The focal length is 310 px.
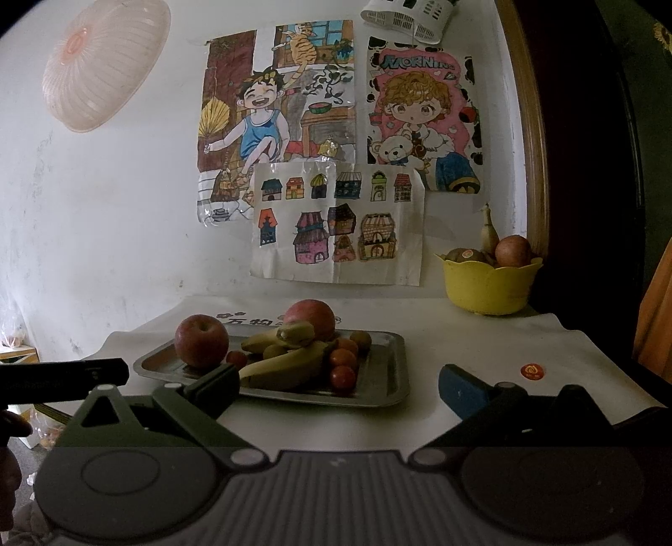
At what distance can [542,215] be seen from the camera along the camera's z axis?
49.4 cm

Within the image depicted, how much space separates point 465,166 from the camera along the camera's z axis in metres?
0.609

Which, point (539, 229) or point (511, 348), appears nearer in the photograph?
point (511, 348)

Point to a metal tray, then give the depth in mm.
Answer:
[387, 378], 316 mm

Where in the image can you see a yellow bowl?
(489, 286)

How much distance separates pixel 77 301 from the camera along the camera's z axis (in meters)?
0.754

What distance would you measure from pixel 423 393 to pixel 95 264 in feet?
3.098

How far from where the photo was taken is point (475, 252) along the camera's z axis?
0.487 metres

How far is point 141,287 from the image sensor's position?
28.38 inches

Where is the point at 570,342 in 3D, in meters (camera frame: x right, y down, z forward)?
(0.337, 0.072, 0.353)

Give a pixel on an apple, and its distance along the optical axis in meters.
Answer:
[511,251], 0.442 meters

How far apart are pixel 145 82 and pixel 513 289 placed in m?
1.043

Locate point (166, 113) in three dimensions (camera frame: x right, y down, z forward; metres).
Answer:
(-0.453, -0.472, 0.623)

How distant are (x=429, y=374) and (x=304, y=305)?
17.3cm

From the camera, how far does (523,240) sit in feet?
1.436

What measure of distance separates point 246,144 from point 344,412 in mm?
617

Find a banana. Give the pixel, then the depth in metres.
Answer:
[489, 233], 0.473 metres

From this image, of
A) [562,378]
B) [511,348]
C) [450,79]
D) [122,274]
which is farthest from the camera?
[122,274]

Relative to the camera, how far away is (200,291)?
2.324 feet

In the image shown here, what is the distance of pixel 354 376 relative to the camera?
0.287m

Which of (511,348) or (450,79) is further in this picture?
(450,79)

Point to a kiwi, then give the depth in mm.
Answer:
(462, 255), 499 mm

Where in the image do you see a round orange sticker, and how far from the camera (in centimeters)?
(531, 371), 29.5 centimeters
